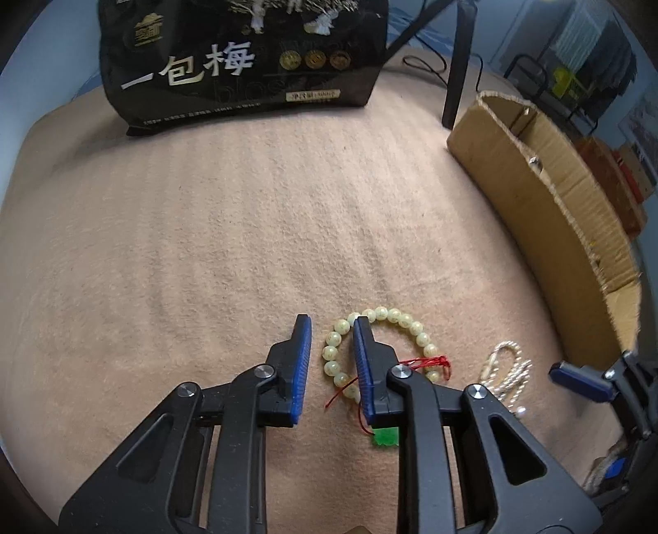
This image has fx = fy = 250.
Operator: Range to the spot at pixel (352, 185) (mm)? A rough figure will do. Answer in a sentence.
Robot: The camera is separated from the spot at pixel (352, 185) by 167 mm.
Operator: Locate a tan blanket with one point.
Robot: (205, 246)
Operator: i need the depth for the spot at pixel (524, 305)
Report lengths in mm. A rough figure will do. Answer in a sentence.
Robot: The image puts the spot at pixel (524, 305) at a depth of 151 mm.
